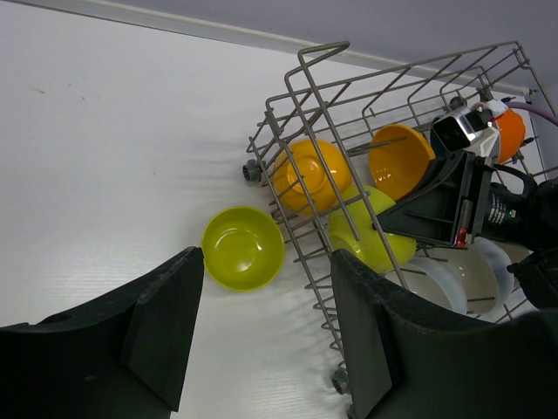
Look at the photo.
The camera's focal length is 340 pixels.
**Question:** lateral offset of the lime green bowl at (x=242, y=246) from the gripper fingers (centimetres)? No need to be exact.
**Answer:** My estimate is 5 centimetres to the left.

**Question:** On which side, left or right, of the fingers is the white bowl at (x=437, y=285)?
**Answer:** Right, no doubt.

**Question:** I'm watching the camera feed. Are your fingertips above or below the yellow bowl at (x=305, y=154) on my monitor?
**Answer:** The fingertips appear below the yellow bowl at (x=305, y=154) in the photo.

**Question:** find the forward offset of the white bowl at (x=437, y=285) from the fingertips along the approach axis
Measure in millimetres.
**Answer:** Approx. 120 millimetres.

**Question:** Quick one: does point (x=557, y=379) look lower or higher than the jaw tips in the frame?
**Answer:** Point (x=557, y=379) is lower in the frame.

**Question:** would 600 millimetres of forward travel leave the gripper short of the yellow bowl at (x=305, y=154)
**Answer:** no

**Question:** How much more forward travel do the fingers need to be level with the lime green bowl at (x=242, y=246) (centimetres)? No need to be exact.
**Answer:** Roughly 19 centimetres ahead of the tips.

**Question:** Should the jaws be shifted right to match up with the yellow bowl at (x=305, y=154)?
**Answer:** yes

